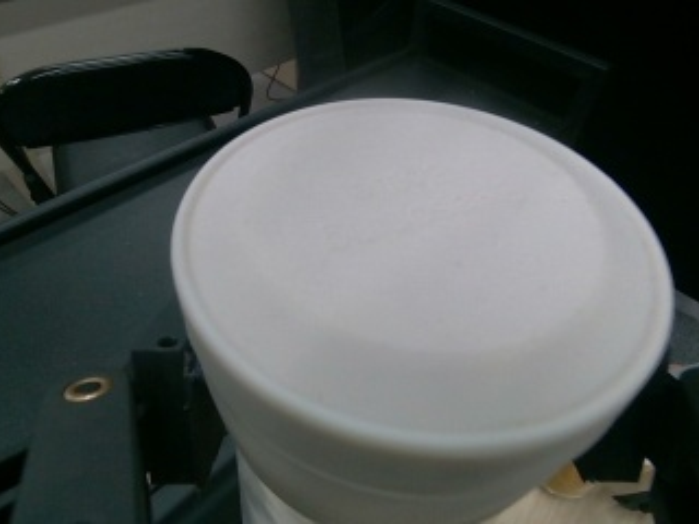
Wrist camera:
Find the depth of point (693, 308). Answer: It's about 0.553 m away.
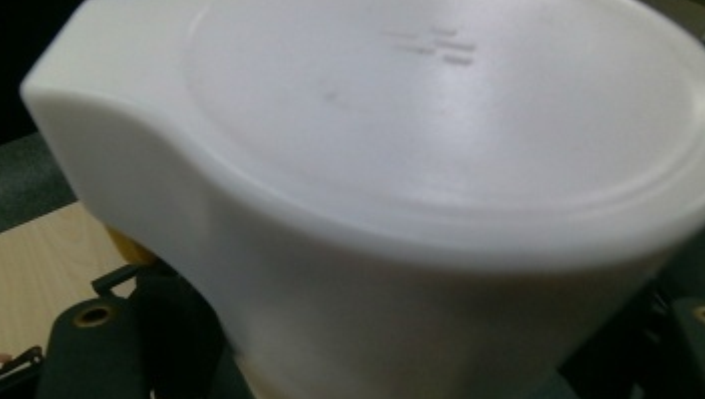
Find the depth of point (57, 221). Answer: It's about 0.539 m away.
